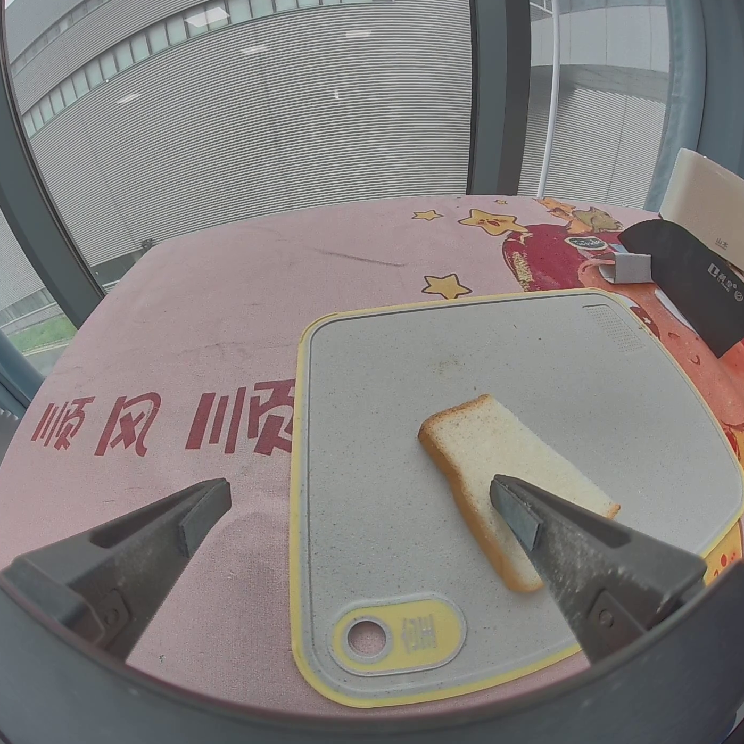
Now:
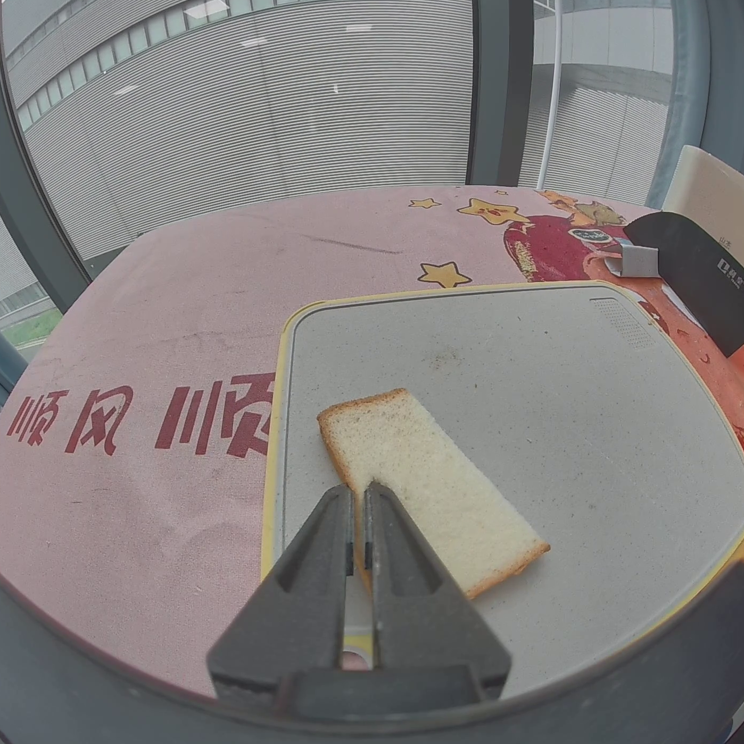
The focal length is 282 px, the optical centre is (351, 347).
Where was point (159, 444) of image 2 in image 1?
[189, 445]
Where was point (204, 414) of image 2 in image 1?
[230, 417]
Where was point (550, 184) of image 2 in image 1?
[551, 186]
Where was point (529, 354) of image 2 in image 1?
[524, 359]
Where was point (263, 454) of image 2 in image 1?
[287, 451]
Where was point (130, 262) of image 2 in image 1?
[145, 273]
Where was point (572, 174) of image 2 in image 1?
[573, 176]
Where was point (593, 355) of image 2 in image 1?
[583, 359]
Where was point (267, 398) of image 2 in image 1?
[289, 402]
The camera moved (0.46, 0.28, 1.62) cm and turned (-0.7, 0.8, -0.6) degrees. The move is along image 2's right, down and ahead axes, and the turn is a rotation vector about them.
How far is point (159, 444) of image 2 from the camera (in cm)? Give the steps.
In image 1: (189, 445)
Lens distortion: too large to triangulate
Depth by eye: about 11.9 cm
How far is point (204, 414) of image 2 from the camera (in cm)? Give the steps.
In image 1: (230, 417)
Lens distortion: too large to triangulate
Depth by eye: about 13.2 cm
